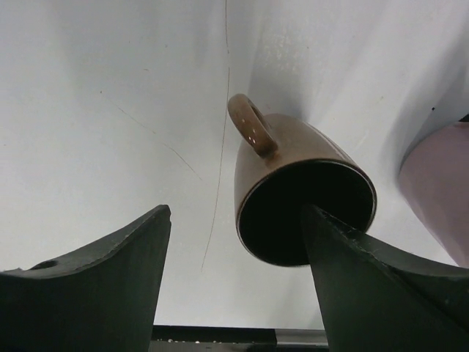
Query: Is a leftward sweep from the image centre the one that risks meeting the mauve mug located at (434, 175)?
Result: no
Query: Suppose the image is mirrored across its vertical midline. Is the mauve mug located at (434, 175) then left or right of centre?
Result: left
